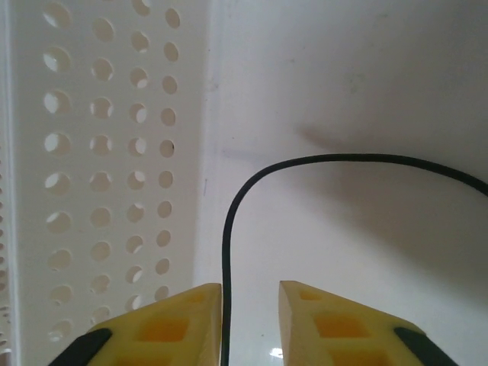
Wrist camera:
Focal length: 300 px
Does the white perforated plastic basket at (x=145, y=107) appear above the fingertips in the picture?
yes
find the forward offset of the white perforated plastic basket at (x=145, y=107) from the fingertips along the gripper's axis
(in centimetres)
approximately 6.7 centimeters
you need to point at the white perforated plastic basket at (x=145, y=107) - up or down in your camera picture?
up
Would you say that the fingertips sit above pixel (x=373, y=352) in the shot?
yes
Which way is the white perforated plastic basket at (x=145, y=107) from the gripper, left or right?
left
